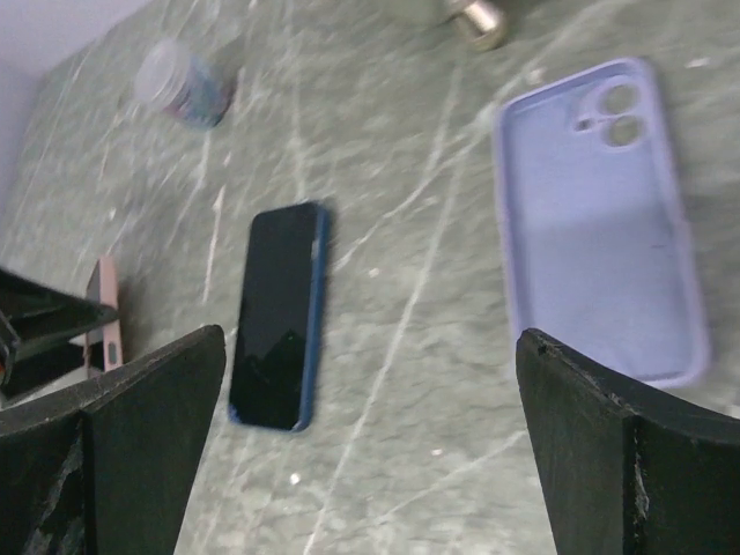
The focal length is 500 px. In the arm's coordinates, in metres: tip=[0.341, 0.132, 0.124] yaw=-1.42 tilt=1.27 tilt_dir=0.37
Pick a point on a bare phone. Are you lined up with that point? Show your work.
Bare phone: at (103, 340)
Going straight down, the gripper lands at: (516, 378)
Offset right in the picture ≈ -0.331 m
Offset up in the picture ≈ 0.048 m
Picture right, in the arm's axes = (cos(yaw), sin(yaw)) = (cos(-1.42), sin(-1.42)) = (0.150, -0.989)
Picture up, in the arm's axes = (-sin(yaw), cos(yaw)) = (0.989, 0.150)
Move = offset right × picture right + offset up × picture up = -0.331 × (0.150, -0.989) + 0.048 × (0.989, 0.150) = (-0.002, 0.335) m
New position = tip + move = (0.341, 0.132) + (-0.002, 0.335) = (0.339, 0.467) m
Length of the move = √((-0.002)² + 0.335²) = 0.335 m
Lined up (within 0.02 m)? 0.335 ≥ 0.02, so no
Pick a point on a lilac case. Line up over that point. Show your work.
Lilac case: at (602, 288)
Going straight down, the gripper lands at: (516, 378)
Offset right in the picture ≈ 0.044 m
Offset up in the picture ≈ 0.036 m
Picture right, in the arm's axes = (cos(yaw), sin(yaw)) = (cos(-1.42), sin(-1.42)) = (0.150, -0.989)
Picture up, in the arm's axes = (-sin(yaw), cos(yaw)) = (0.989, 0.150)
Move = offset right × picture right + offset up × picture up = 0.044 × (0.150, -0.989) + 0.036 × (0.989, 0.150) = (0.042, -0.038) m
New position = tip + move = (0.341, 0.132) + (0.042, -0.038) = (0.383, 0.094) m
Length of the move = √(0.042² + (-0.038)²) = 0.057 m
Lined up to begin with (within 0.02 m)? 0.057 ≥ 0.02, so no
